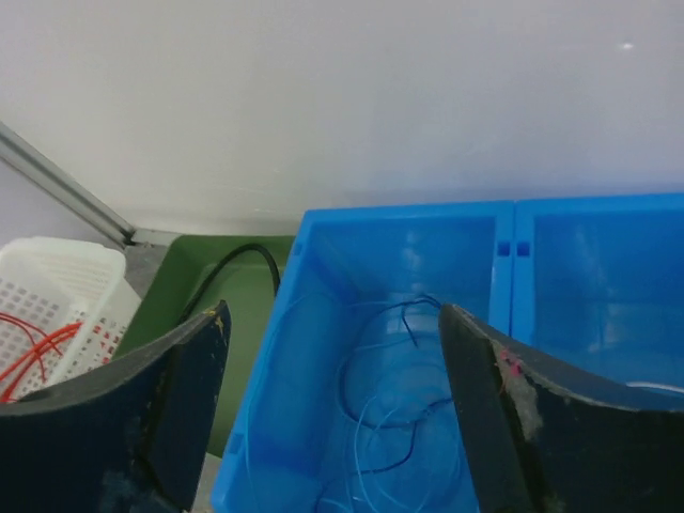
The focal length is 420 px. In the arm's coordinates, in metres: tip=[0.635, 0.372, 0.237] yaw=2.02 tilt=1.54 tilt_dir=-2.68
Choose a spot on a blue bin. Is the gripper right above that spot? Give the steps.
Blue bin: at (345, 422)
Going straight down, the gripper lands at: (435, 450)
Gap right in the picture ≈ -0.067 m
Gap up in the picture ≈ 0.027 m
Picture right, in the arm's axes = (cos(yaw), sin(yaw)) = (cos(2.02), sin(2.02)) = (-0.434, 0.901)
Picture up, in the arm's axes = (-sin(yaw), cos(yaw)) = (-0.901, -0.434)
Move = gap right * picture right + gap up * picture up = -0.067 * (-0.434, 0.901) + 0.027 * (-0.901, -0.434) = (0.005, -0.072) m
Target = tip + move = (0.635, 0.372) + (0.005, -0.072) = (0.640, 0.300) m
Length of the move = sqrt(0.005^2 + (-0.072)^2) = 0.072 m
Lined up (within 0.02 m)? 0.072 >= 0.02, so no
